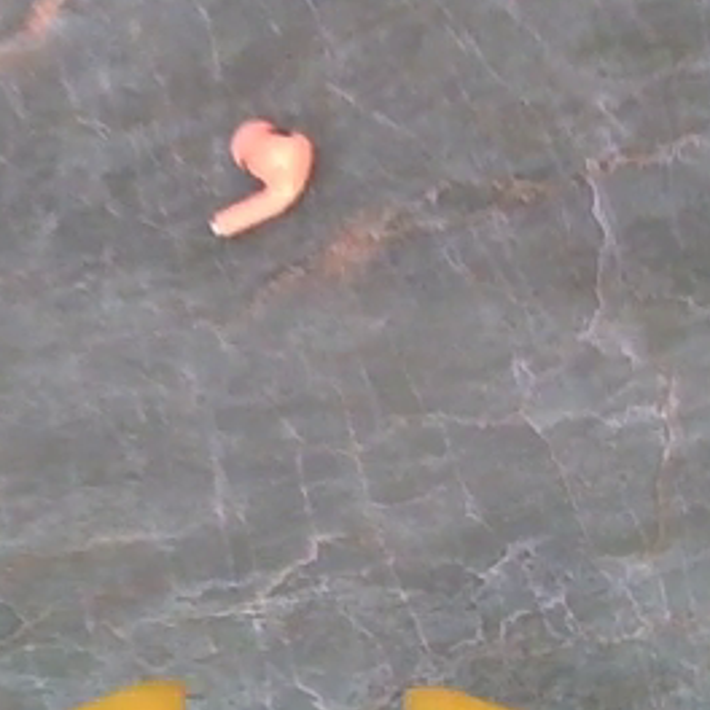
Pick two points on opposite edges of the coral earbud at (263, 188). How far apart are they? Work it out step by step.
Physical size ~ 2.5 cm
Endpoints: (254, 227), (278, 128)
Size in the image = sqrt((278 - 254)**2 + (227 - 128)**2) = 102 px
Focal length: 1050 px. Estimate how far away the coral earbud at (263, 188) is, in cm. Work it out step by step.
Depth = focal length * physical size / size in the image = 1050 * 2.5 / 102 = 25.7 cm
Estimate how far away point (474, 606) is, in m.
0.243
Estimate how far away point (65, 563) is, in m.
0.263
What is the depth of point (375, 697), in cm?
24.3
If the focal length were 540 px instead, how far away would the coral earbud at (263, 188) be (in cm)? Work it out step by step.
Depth = focal length * physical size / size in the image = 540 * 2.5 / 102 = 13.2 cm
